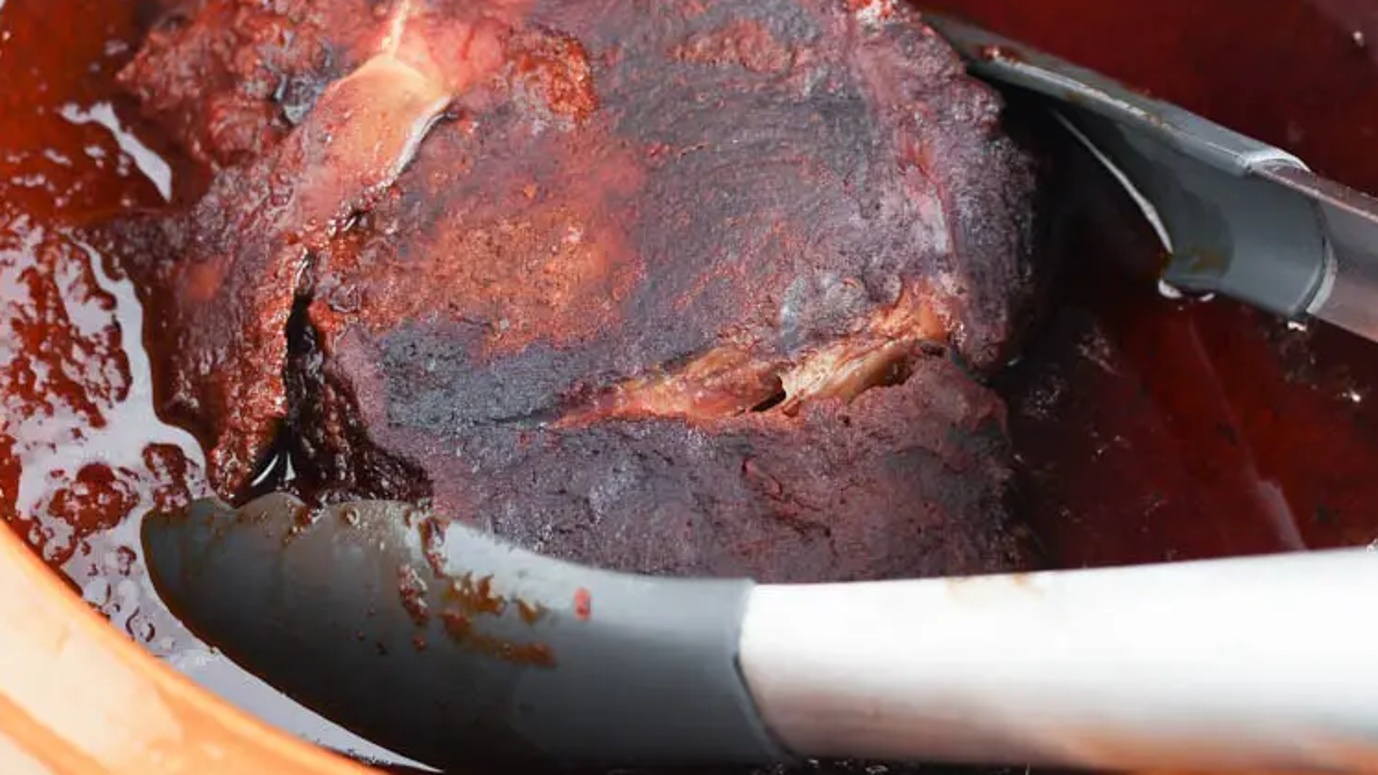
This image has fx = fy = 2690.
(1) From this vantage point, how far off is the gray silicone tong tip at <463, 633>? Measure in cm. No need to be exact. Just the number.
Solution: 38
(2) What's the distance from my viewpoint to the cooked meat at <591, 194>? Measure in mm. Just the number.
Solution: 416
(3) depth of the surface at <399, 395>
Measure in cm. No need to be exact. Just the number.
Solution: 40
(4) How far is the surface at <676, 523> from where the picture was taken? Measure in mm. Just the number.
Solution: 398
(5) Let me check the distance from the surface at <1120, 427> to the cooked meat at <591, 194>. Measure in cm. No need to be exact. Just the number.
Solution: 9
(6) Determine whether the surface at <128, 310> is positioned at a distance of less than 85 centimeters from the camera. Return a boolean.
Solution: true
